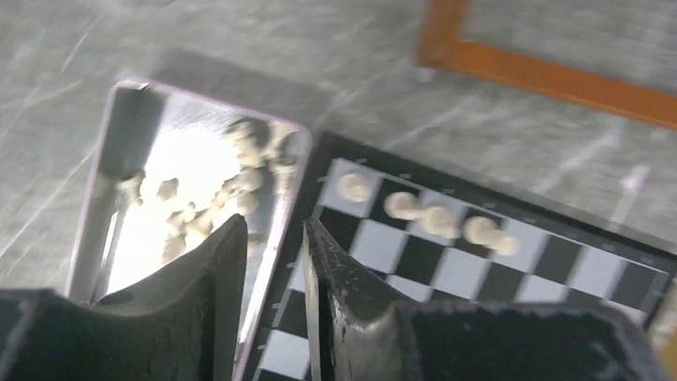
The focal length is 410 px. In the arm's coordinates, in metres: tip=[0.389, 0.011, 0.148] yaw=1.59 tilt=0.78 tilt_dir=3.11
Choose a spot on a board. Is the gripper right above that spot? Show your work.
Board: pixel (575, 264)
Where the gripper would land: (274, 178)
Offset right in the picture ≈ 0.216 m
Offset up in the picture ≈ -0.060 m
Picture right, in the arm's axes = (cos(yaw), sin(yaw)) = (cos(1.59), sin(1.59)) = (-0.019, 1.000)
Picture up, in the arm's axes = (-sin(yaw), cos(yaw)) = (-1.000, -0.019)
Move = offset right × picture right + offset up × picture up = 0.216 × (-0.019, 1.000) + (-0.060) × (-1.000, -0.019) = (0.056, 0.217) m
Goal = tip + move = (0.389, 0.011) + (0.056, 0.217) = (0.445, 0.228) m
Length of the move = √(0.056² + 0.217²) = 0.224 m
Lined up (within 0.02 m)? 0.224 ≥ 0.02, so no
